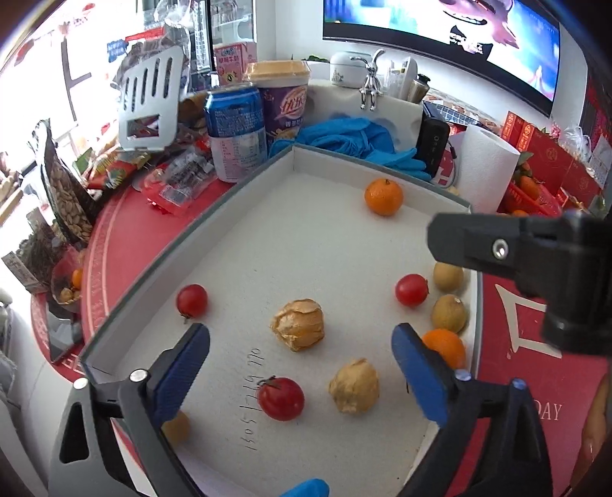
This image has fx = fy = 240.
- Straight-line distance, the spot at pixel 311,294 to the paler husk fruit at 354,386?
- 2.9 inches.
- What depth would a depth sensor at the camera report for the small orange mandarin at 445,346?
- 4.0 inches.
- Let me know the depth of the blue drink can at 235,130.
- 7.8 inches.
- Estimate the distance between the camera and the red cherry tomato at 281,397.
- 3.9 inches.
